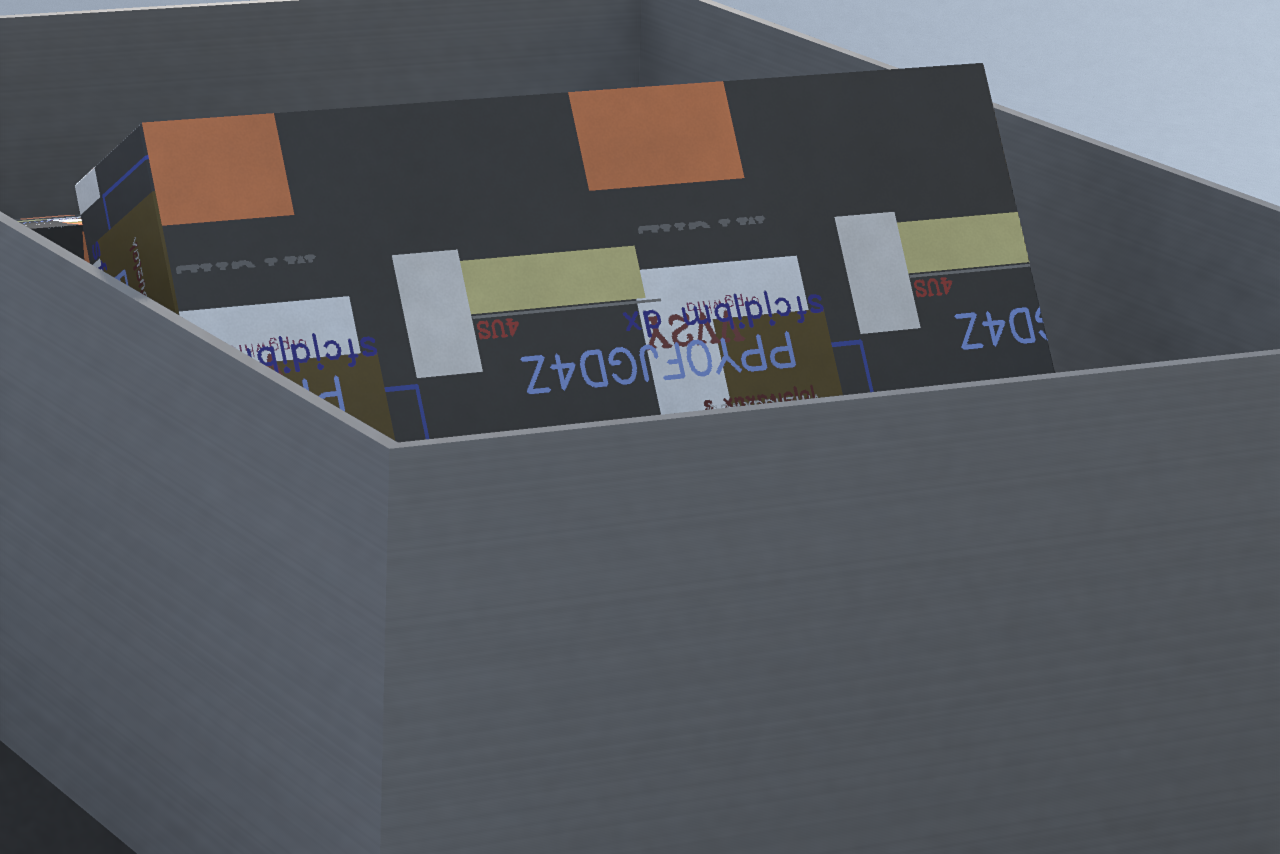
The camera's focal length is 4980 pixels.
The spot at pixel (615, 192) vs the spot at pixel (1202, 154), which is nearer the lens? the spot at pixel (615, 192)
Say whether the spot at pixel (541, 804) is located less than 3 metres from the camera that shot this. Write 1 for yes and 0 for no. 1
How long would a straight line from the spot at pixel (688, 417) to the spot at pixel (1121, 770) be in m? 0.19 metres
